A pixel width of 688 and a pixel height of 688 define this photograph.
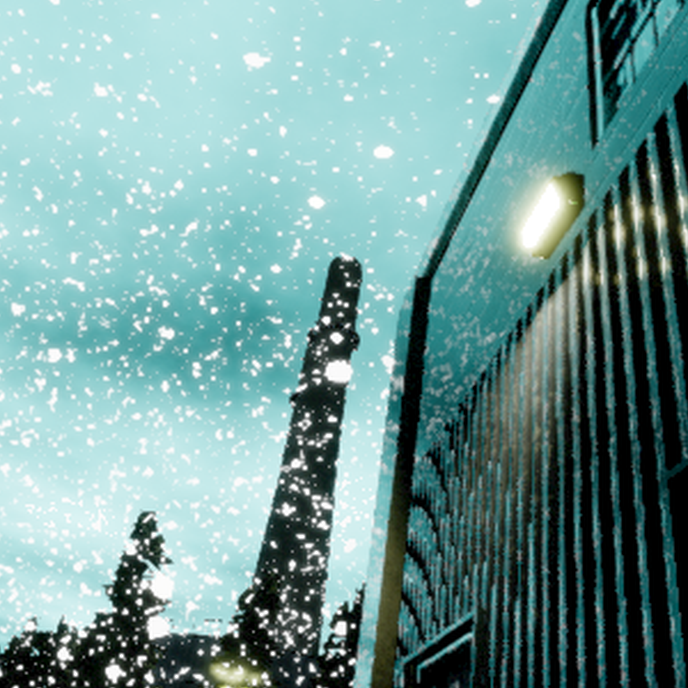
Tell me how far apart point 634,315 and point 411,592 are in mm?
3477

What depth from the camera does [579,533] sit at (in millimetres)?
3721

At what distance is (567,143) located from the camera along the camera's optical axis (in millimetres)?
5462

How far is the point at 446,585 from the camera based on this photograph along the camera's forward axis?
18.0 ft

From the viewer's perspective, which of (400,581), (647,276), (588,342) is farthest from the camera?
(400,581)

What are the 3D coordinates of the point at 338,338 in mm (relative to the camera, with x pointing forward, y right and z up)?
(10486, -160, 24)

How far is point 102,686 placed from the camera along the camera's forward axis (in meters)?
40.2

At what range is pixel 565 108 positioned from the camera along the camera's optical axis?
5712 mm

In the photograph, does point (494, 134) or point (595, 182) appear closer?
point (595, 182)

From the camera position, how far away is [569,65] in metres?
5.88

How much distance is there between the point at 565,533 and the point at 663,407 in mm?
893

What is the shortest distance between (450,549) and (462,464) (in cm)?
67

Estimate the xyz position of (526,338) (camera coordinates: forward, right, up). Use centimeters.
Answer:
(522, 115, 0)

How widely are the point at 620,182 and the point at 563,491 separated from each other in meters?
1.70

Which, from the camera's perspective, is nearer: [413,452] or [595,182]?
[595,182]

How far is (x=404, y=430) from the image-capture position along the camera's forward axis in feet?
25.1

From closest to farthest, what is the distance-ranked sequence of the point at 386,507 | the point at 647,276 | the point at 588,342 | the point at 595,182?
the point at 647,276 → the point at 588,342 → the point at 595,182 → the point at 386,507

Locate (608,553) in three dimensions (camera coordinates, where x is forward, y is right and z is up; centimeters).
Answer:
(340, 112, -94)

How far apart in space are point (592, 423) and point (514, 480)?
94cm

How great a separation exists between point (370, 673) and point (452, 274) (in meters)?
3.99

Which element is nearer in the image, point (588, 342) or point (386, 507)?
point (588, 342)

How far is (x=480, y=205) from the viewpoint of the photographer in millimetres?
7498

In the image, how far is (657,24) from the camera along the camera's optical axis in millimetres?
4941
